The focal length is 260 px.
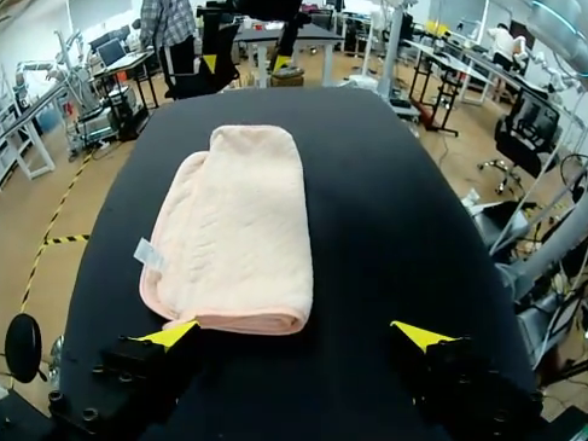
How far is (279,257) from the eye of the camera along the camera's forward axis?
11.62 inches

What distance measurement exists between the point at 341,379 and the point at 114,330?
11.22 inches

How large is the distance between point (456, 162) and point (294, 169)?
184.1cm

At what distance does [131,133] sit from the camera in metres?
1.802

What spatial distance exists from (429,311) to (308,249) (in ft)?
0.581

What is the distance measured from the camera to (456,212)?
39.1cm

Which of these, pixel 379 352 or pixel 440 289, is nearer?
pixel 379 352

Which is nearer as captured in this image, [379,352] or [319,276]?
[379,352]

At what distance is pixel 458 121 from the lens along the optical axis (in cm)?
214.8

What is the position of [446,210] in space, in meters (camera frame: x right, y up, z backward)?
(0.266, 0.019, -0.392)

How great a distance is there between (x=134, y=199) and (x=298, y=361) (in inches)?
14.97

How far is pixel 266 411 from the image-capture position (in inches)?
8.23

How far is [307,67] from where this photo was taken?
271.0cm

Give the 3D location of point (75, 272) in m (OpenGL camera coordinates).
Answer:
(-1.232, -0.280, -1.029)

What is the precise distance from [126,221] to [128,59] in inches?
77.42

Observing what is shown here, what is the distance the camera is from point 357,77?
2.408 m

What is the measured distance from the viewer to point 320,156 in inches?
18.51

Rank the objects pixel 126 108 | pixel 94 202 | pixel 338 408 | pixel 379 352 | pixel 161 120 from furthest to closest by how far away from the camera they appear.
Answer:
1. pixel 126 108
2. pixel 94 202
3. pixel 161 120
4. pixel 379 352
5. pixel 338 408

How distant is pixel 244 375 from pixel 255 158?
31.2cm

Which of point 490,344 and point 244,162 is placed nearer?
point 490,344

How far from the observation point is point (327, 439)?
0.619 ft

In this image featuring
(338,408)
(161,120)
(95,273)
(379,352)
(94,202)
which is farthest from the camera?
(94,202)

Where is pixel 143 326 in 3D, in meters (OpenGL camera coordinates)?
(-0.186, -0.130, -0.256)
